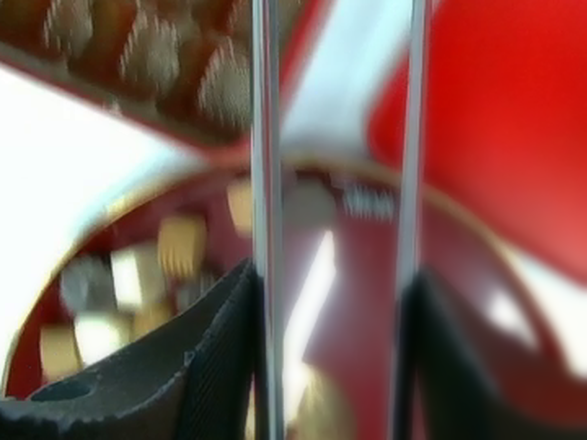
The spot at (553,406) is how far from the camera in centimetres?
6.8 centimetres
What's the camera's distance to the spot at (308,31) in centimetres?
27.4 centimetres
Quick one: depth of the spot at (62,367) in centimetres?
34.6 centimetres
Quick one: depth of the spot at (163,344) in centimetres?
9.5 centimetres
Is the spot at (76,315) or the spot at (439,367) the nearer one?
The spot at (439,367)
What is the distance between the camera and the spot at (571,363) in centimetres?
30.6 centimetres
